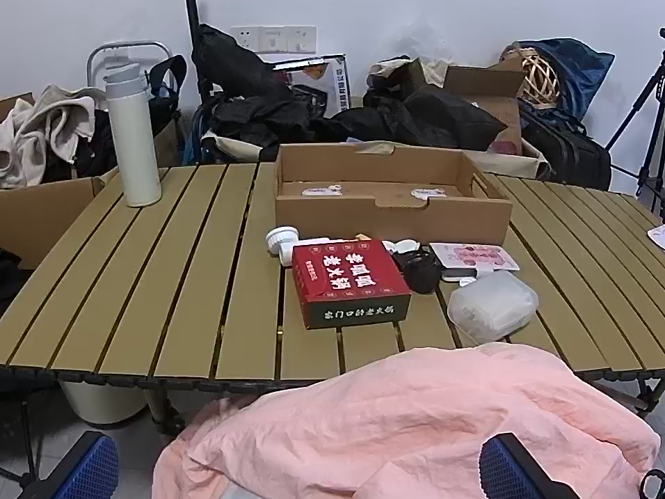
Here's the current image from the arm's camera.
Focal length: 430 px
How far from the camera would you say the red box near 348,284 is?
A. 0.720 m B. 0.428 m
B.
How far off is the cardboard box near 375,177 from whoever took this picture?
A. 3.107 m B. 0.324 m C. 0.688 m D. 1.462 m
C.
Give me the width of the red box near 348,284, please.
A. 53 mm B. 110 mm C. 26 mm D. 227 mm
B.
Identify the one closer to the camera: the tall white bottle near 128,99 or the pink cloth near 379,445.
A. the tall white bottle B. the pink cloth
B.
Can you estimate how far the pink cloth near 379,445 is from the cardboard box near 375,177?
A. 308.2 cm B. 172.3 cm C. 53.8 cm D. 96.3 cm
C.
